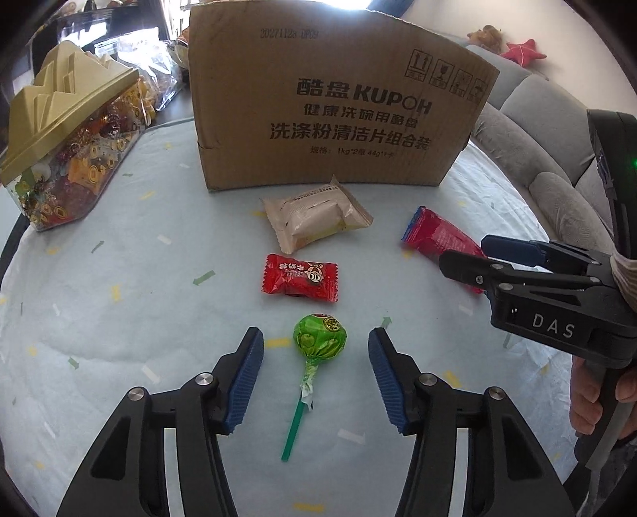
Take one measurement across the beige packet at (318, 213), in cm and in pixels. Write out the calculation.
True span ≈ 3.3 cm
Opposite edges: (310, 190), (326, 236)
Span in the image = √((326 − 310)² + (236 − 190)²) = 49 px
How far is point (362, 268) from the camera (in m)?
0.159
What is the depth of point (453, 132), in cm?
16.4
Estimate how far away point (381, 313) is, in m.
0.143
